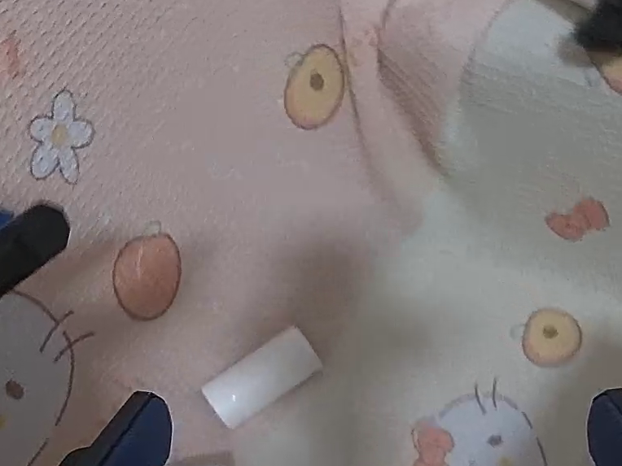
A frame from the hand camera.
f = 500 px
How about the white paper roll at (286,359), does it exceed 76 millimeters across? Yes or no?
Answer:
no
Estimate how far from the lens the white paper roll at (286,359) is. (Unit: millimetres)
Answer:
Approximately 406 millimeters.
